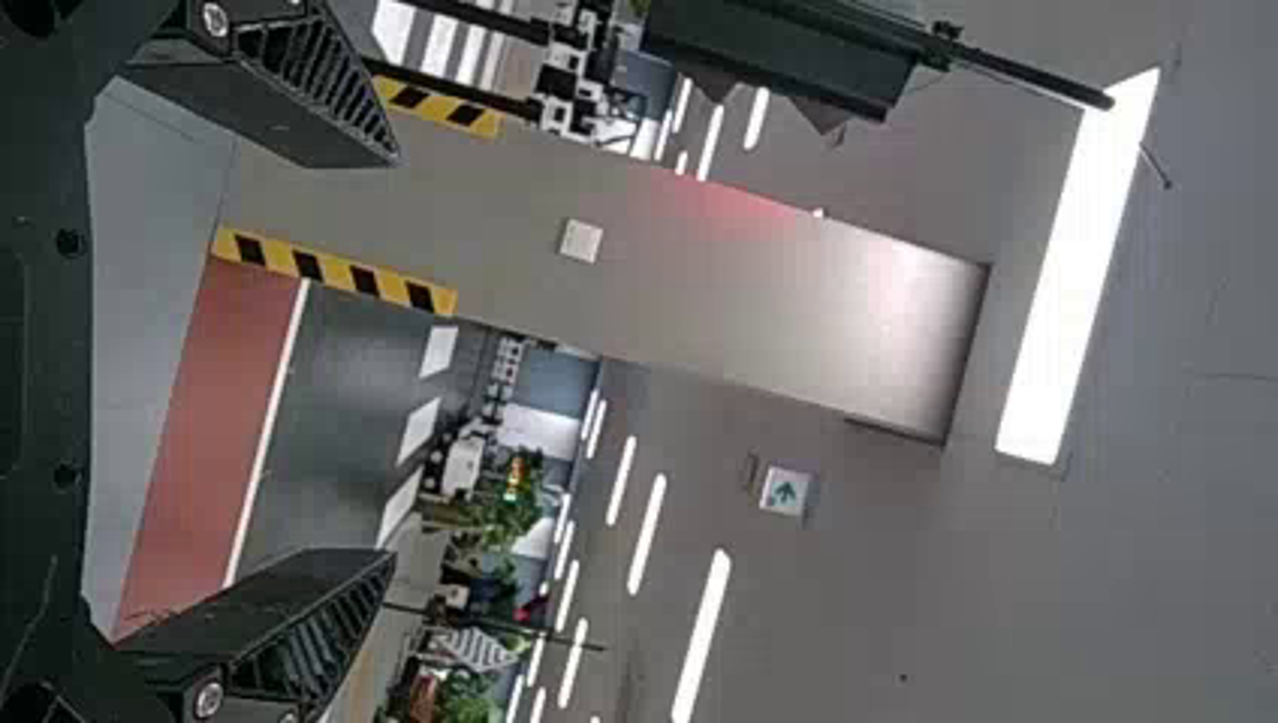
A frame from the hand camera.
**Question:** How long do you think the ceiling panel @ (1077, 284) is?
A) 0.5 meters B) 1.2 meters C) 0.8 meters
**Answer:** B

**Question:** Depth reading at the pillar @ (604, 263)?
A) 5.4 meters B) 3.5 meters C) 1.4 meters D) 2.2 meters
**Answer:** D

